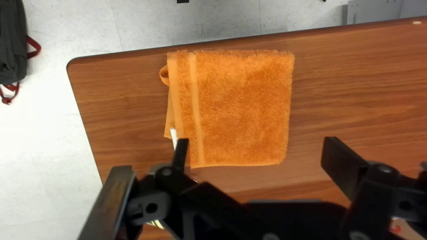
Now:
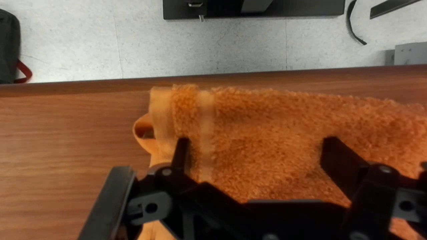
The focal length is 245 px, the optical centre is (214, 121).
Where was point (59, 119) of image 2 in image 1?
[127, 71]
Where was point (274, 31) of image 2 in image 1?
out of view
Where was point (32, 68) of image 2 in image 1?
[40, 42]
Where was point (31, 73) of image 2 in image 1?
[40, 46]
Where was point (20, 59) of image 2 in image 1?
[28, 34]
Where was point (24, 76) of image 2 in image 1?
[34, 49]
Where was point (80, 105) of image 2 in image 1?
[137, 63]
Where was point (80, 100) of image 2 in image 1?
[136, 61]
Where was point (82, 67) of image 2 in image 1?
[84, 38]
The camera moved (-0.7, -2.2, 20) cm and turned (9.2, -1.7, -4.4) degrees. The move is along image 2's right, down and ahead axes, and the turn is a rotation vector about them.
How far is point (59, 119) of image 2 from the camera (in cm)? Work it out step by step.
In image 1: (127, 71)
Lens distortion: small
With the camera's turn undone = (127, 71) rotated by (-9.2, 1.7, 4.4) degrees = (139, 105)
Disparity in x = 139 − 59 = 80 px
Pixels from centre = 139 − 214 = -75 px
Depth = (focal length × move right − pixels from centre × move ahead) ÷ disparity = (245 × (-0.7) − (-75) × 20) ÷ 80 = (-171.5 − (-1500)) ÷ 80 = 1328.5 ÷ 80 = 16.6 cm
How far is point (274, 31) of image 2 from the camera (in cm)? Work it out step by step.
In image 1: out of view, so can't triangulate
Estimated depth ≈ 85.6 cm
